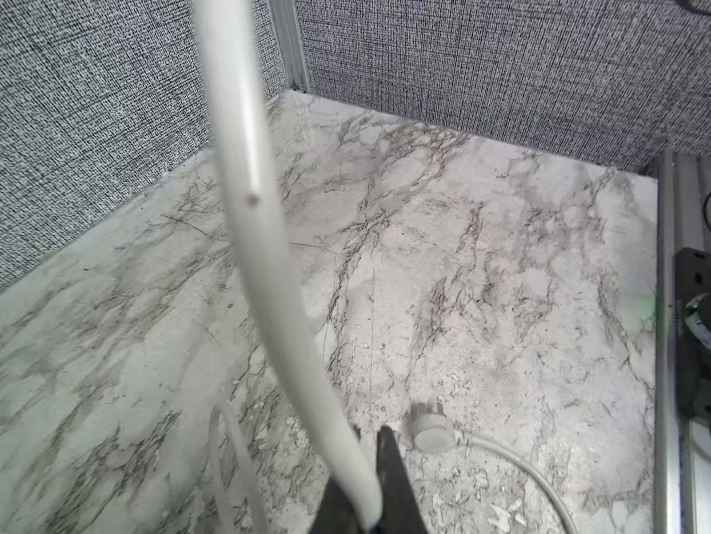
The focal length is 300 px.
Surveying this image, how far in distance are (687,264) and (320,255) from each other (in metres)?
0.420

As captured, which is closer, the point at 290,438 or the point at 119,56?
the point at 290,438

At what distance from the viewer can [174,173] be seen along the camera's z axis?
498 mm

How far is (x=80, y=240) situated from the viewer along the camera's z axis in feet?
1.389

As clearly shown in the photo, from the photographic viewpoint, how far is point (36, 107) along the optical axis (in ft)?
1.268

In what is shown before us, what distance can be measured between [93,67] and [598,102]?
2.416ft

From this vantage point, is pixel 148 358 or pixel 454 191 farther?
pixel 454 191

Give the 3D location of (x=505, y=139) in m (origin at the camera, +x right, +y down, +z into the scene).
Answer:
(0.286, -0.228, 0.568)

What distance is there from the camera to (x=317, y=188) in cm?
45.6

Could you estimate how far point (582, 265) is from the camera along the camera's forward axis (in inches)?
13.68

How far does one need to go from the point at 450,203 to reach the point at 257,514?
15.27 inches

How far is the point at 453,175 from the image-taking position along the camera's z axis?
453mm

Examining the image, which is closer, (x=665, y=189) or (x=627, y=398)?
(x=627, y=398)

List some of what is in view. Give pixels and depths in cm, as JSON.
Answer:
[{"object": "plug", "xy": [433, 426], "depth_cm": 24.2}]

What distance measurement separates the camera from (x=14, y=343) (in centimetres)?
33.6

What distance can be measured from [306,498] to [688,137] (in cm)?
67.0

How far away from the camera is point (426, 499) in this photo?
0.759 ft

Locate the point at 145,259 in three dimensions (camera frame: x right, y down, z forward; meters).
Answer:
(-0.274, -0.009, 0.396)
